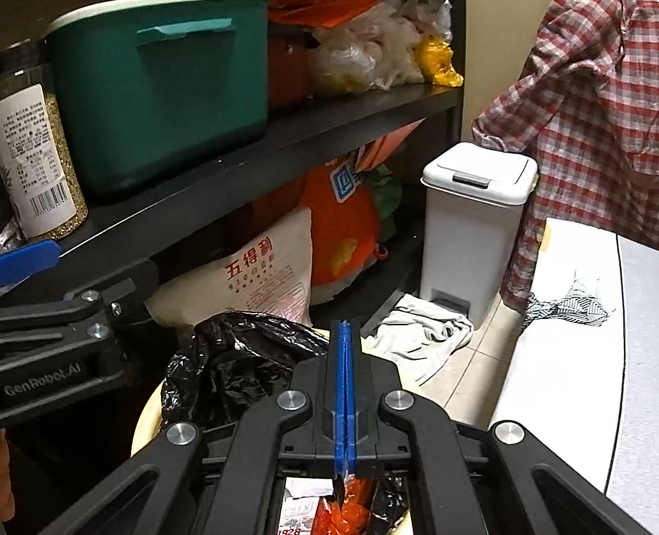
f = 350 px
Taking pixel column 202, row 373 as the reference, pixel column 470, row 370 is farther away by 13 inches.
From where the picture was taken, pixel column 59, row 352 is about 3 inches away.
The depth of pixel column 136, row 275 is 6 inches.
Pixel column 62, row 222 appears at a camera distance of 8 inches.
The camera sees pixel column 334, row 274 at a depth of 24 inches.
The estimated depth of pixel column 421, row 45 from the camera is 25 inches.
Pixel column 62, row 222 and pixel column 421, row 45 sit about 29 inches from each other.
